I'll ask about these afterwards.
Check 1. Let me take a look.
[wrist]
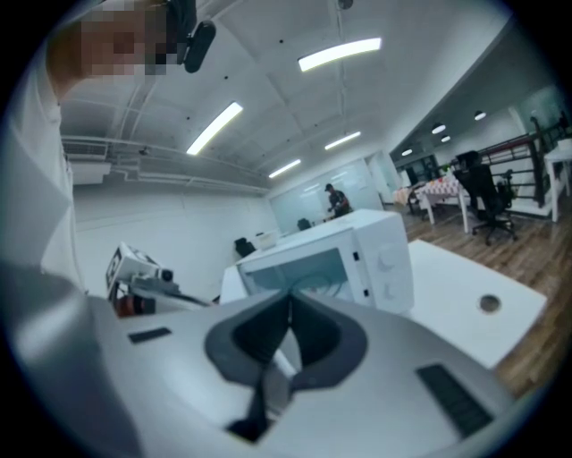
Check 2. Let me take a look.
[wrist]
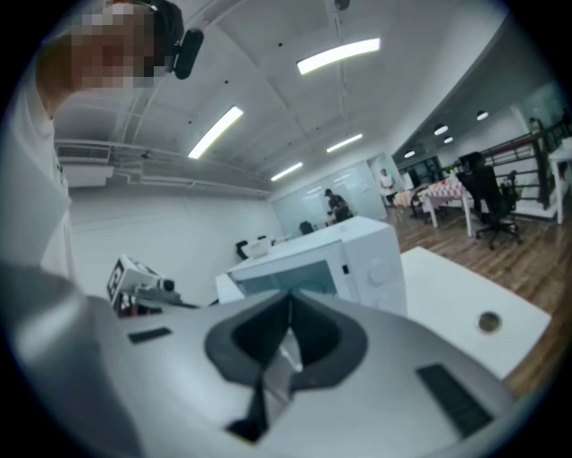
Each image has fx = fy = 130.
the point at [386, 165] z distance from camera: 4.28 m.
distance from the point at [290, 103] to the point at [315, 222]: 4.08 m.
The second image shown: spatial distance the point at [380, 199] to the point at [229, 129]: 5.36 m.
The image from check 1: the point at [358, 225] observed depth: 0.26 m.
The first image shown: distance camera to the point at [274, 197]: 5.82 m.
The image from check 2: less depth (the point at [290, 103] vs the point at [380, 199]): The point at [290, 103].
